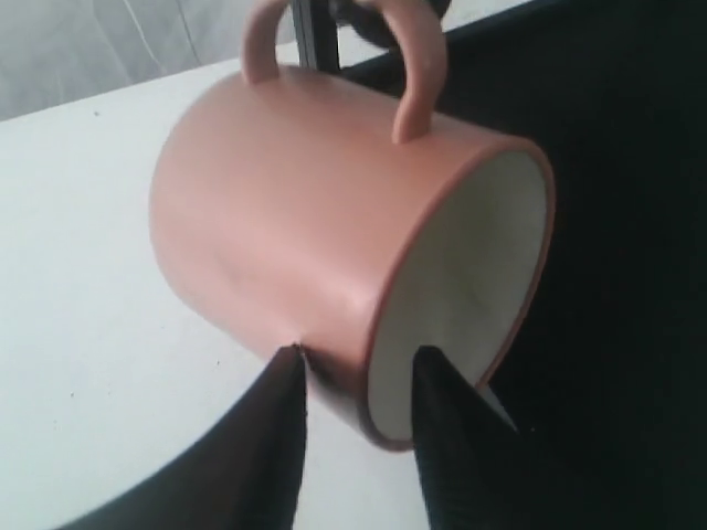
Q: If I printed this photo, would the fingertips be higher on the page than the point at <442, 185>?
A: no
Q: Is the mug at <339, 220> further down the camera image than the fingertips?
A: no
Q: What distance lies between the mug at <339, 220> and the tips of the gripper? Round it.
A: approximately 4 centimeters
